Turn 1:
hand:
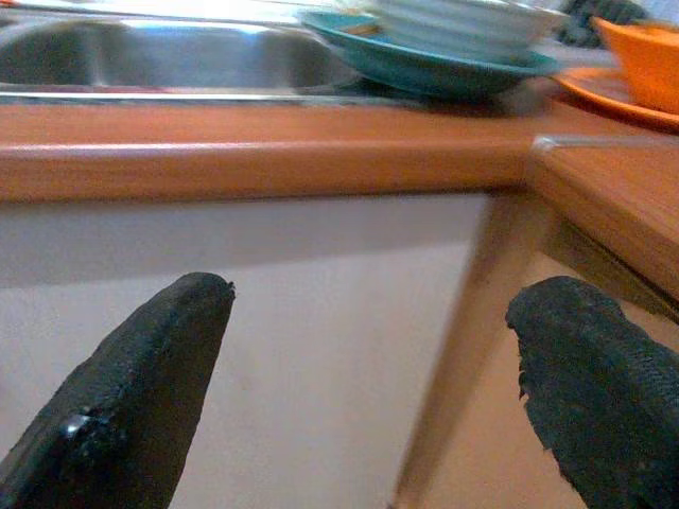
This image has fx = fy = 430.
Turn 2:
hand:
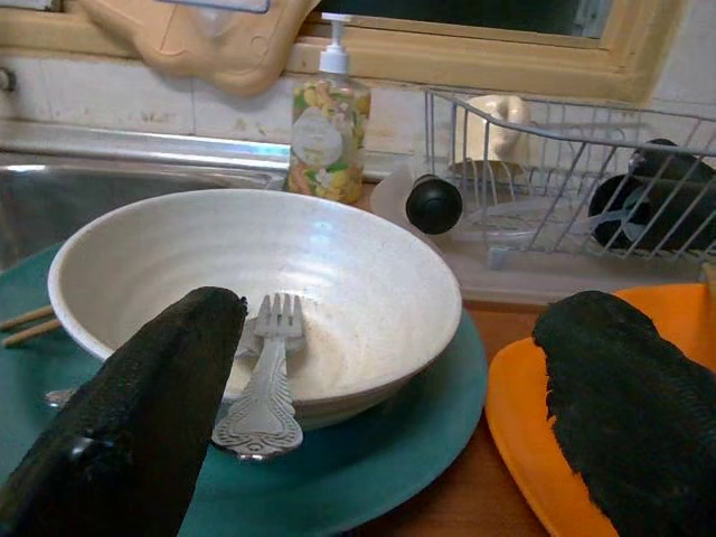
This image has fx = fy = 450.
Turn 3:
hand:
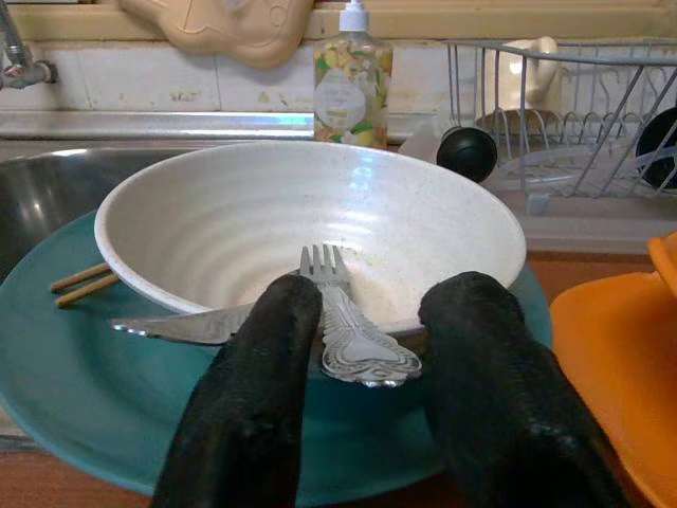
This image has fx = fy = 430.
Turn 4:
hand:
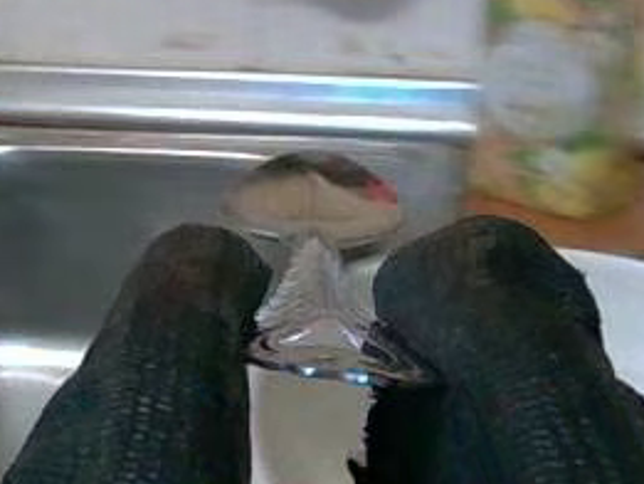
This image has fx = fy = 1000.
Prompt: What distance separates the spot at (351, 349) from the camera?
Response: About 3.6 in.

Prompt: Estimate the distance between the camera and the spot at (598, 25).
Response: About 18.6 in.

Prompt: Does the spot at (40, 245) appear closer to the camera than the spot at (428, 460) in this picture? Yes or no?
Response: No.

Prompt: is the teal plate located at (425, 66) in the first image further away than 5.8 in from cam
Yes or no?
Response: Yes.

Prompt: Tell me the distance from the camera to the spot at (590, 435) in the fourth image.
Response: About 2.6 in.

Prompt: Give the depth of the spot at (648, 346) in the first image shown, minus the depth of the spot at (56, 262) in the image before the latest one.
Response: -5.3 in.

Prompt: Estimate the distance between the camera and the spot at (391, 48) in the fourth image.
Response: About 25.0 in.

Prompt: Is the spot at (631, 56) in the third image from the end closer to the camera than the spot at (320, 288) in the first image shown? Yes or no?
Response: No.

